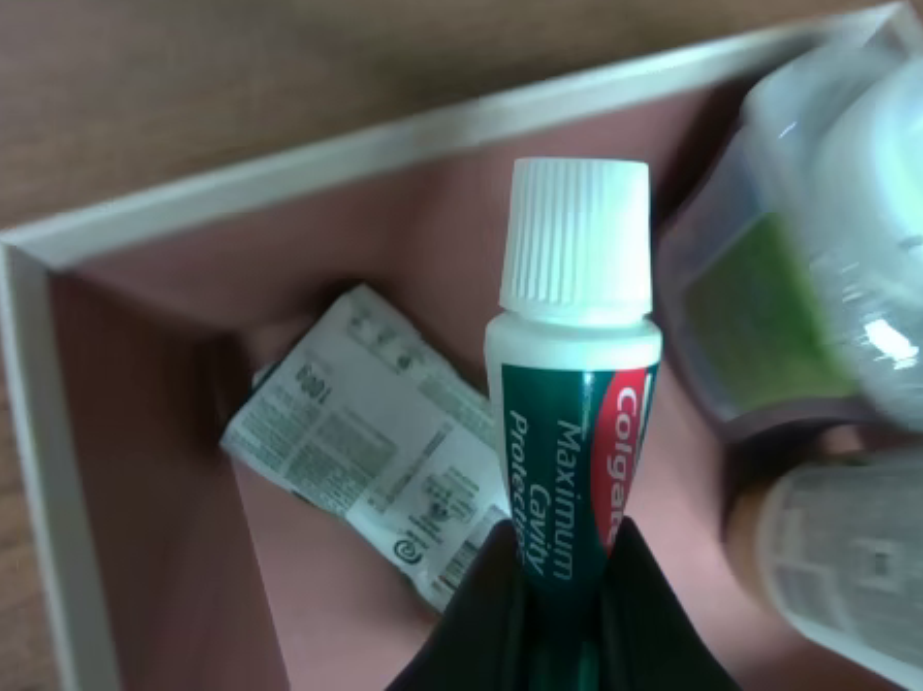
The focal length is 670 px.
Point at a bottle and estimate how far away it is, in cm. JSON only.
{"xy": [575, 337], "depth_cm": 7.2}
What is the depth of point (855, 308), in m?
0.118
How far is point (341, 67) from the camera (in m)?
0.235
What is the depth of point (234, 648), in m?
0.161
